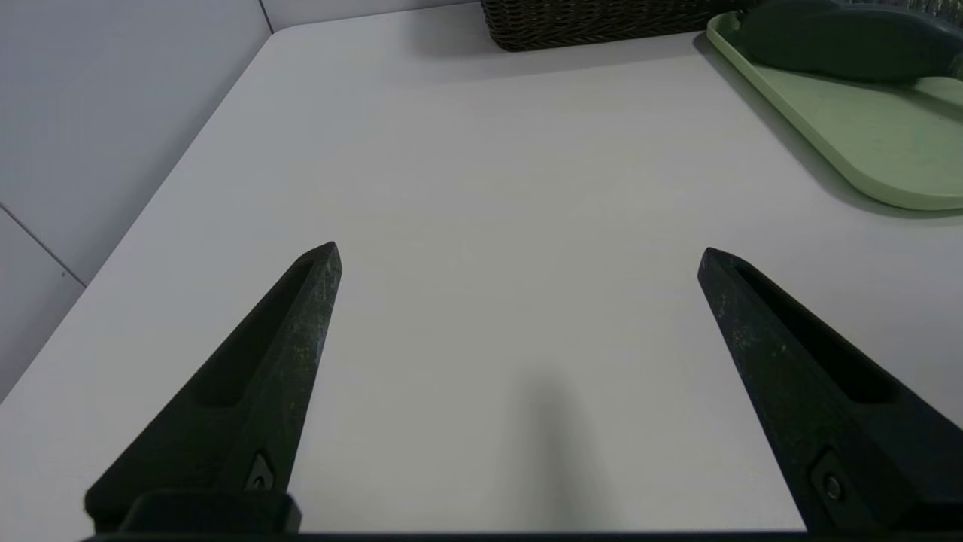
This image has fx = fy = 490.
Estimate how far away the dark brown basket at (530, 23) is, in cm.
43.1
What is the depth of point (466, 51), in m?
0.452
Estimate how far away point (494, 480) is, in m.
0.171
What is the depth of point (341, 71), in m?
0.452
